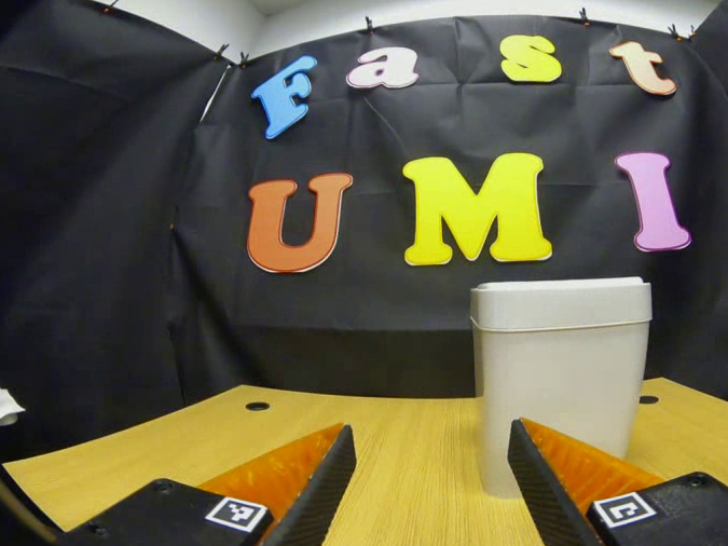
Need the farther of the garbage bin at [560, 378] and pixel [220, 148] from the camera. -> Between the garbage bin at [560, 378] and pixel [220, 148], the greater distance from the camera belongs to pixel [220, 148].
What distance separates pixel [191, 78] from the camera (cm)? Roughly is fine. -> The estimated depth of pixel [191, 78] from the camera is 86 cm.
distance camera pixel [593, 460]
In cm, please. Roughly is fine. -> Pixel [593, 460] has a depth from the camera of 9 cm.
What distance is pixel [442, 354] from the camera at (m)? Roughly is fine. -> Pixel [442, 354] sits 0.68 m from the camera.
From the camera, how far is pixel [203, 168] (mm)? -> Pixel [203, 168] has a depth from the camera of 887 mm.
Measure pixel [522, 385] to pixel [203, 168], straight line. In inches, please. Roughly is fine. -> Taking depth into account, pixel [522, 385] and pixel [203, 168] are 39 in apart.
